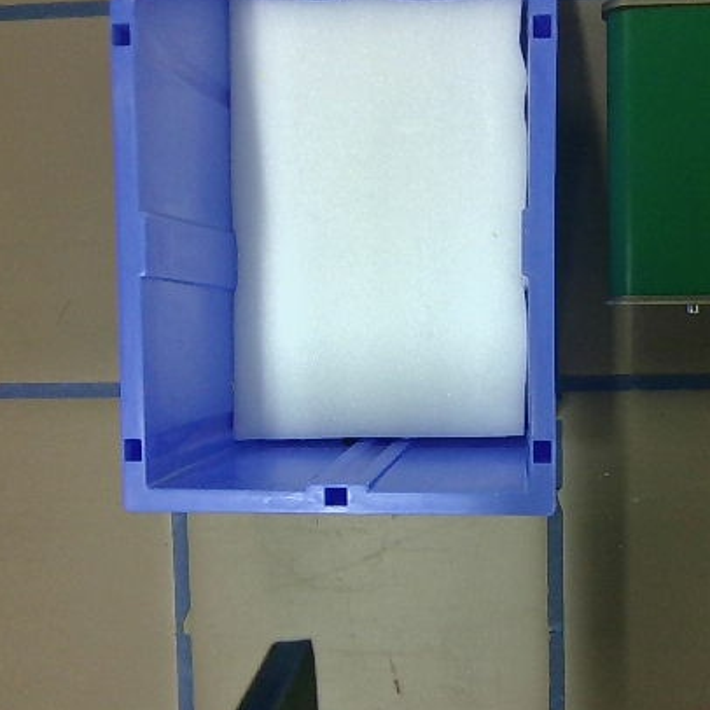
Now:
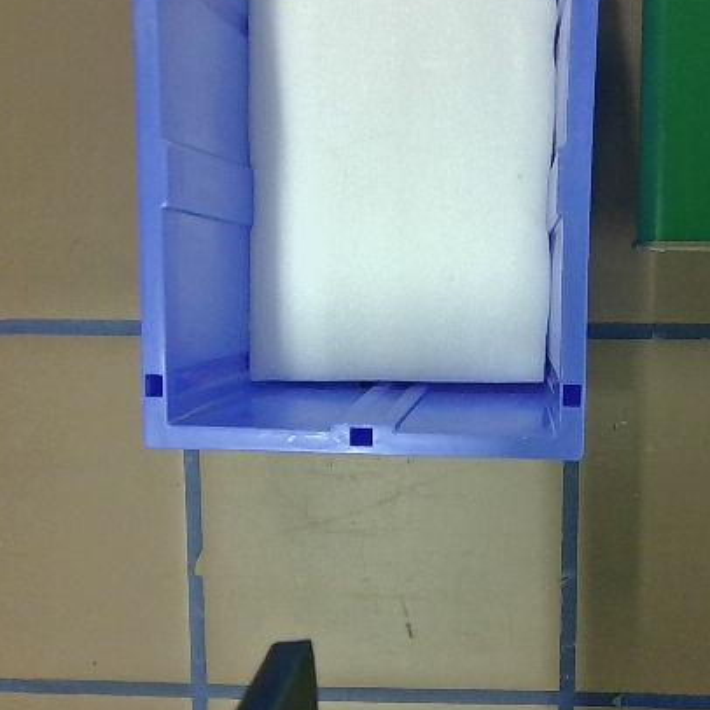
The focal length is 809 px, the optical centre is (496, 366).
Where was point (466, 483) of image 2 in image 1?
[450, 537]
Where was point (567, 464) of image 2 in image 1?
[549, 517]
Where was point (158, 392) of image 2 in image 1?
[137, 456]
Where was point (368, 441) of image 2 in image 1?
[342, 501]
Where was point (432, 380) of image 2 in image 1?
[414, 435]
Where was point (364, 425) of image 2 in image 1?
[338, 485]
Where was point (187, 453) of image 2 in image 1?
[175, 515]
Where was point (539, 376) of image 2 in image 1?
[519, 430]
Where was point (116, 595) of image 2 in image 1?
[105, 656]
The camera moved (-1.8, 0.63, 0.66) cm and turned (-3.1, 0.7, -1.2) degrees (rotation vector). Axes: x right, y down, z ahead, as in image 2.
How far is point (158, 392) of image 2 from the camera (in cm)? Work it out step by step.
In image 1: (137, 456)
Lens distortion: small
With the camera's turn undone = (137, 456) rotated by (3.1, -0.7, 1.2) degrees = (125, 405)
Shift in x = 125 - 158 = -33 px
Pixels from centre = 125 - 496 = -371 px
Depth = (focal length * move right - pixels from centre * move ahead) / shift = (809 * (-1.8) - (-371) * 0.66) / (-33) = (-1456.2 - (-244.86)) / (-33) = -1211.34 / (-33) = 36.7 cm
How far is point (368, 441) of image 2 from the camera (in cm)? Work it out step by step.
In image 1: (342, 501)
Lens distortion: small
With the camera's turn undone = (342, 501) rotated by (3.1, -0.7, 1.2) degrees = (331, 453)
Shift in x = 331 - 368 = -37 px
Pixels from centre = 331 - 496 = -165 px
Depth = (focal length * move right - pixels from centre * move ahead) / shift = (809 * (-1.8) - (-165) * 0.66) / (-37) = (-1456.2 - (-108.9)) / (-37) = -1347.3 / (-37) = 36.4 cm
